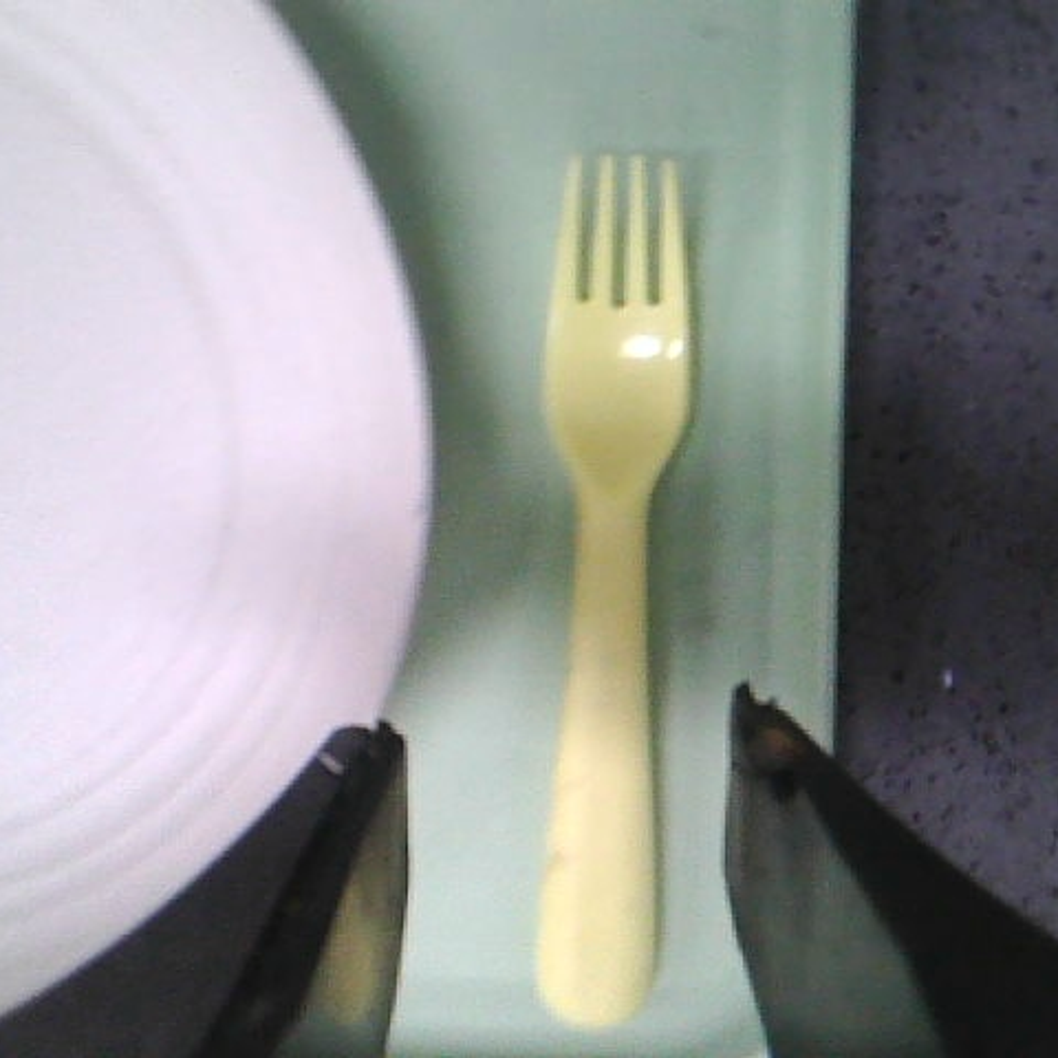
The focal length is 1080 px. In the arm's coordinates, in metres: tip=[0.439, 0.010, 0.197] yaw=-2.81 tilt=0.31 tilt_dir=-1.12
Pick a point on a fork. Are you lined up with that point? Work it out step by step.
Fork: at (618, 329)
Spot straight below the gripper: (581, 657)
Offset right in the image: about 0.008 m
Offset up in the image: about 0.058 m
Image right, in the arm's axes = (cos(yaw), sin(yaw)) = (cos(-2.81), sin(-2.81)) = (-0.946, -0.326)
Image up, in the arm's axes = (-sin(yaw), cos(yaw)) = (0.326, -0.946)
Move = offset right * image right + offset up * image up = 0.008 * (-0.946, -0.326) + 0.058 * (0.326, -0.946) = (0.011, -0.057) m
Target = tip + move = (0.439, 0.010) + (0.011, -0.057) = (0.450, -0.047) m
Length of the move = sqrt(0.011^2 + (-0.057)^2) = 0.058 m
Lined up (within 0.02 m)? 0.058 >= 0.02, so no
